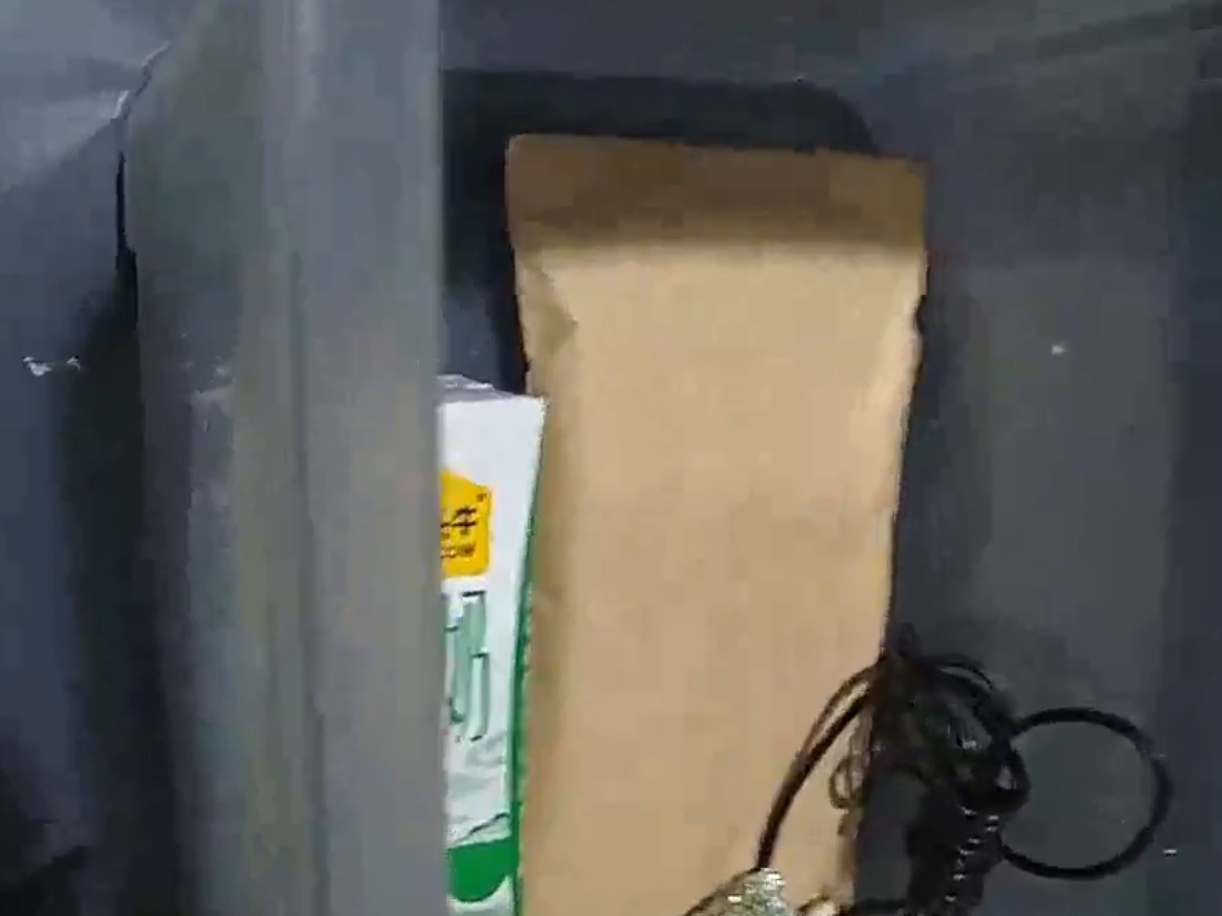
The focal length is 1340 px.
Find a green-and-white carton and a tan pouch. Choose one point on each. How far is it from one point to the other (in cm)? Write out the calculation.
Green-and-white carton: pixel (485, 430), depth ≈ 23.0 cm
Tan pouch: pixel (718, 307), depth ≈ 26.1 cm
Offset in the image plane ≈ 5.3 cm
Depth offset = 26.1 - 23.0 = 3.1 cm
Total distance = √(offset in the image plane² + depth offset²) = √(5.3² + 3.1²) = 6.1 cm
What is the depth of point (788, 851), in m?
0.303
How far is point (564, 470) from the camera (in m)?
0.254
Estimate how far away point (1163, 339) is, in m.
0.242
